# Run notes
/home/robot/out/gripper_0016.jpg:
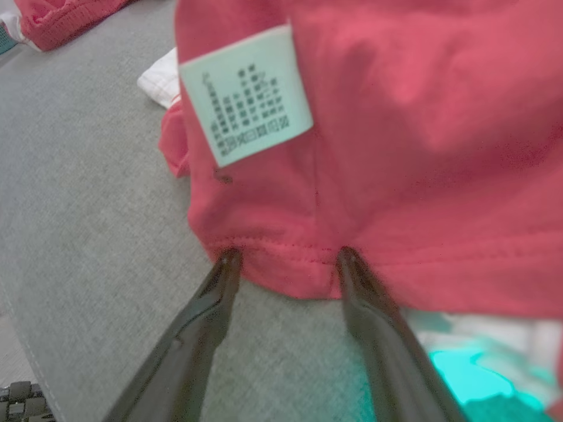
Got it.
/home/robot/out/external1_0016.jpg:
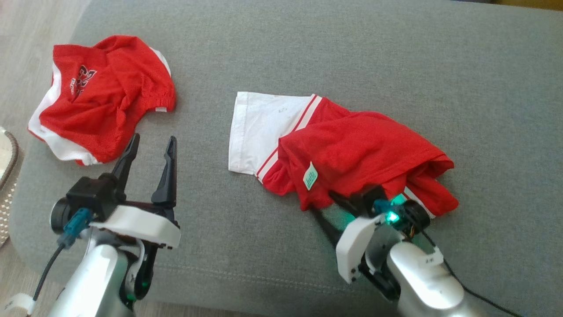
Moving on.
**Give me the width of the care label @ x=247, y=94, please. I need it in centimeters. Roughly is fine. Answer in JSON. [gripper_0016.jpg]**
{"result_cm": 3}

